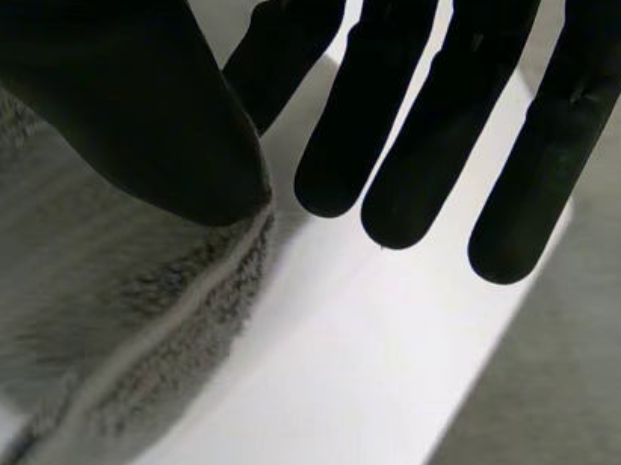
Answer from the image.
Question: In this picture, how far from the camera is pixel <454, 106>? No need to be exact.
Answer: 13 cm.

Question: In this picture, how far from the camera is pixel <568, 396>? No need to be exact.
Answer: 80 cm.

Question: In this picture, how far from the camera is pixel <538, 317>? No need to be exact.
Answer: 78 cm.

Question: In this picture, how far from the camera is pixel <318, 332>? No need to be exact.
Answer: 33 cm.

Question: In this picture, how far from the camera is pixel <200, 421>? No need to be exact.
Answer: 27 cm.

